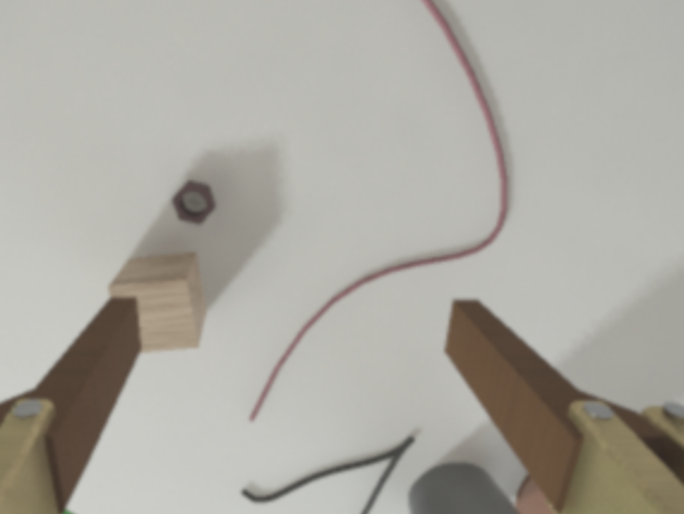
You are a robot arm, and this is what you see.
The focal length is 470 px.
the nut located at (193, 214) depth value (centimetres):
23
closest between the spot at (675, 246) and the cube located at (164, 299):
cube located at (164, 299)
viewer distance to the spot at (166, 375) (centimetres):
27
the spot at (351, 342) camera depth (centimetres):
28
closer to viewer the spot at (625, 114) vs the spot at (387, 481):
spot at (625, 114)
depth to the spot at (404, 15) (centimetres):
22
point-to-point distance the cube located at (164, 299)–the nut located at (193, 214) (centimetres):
5
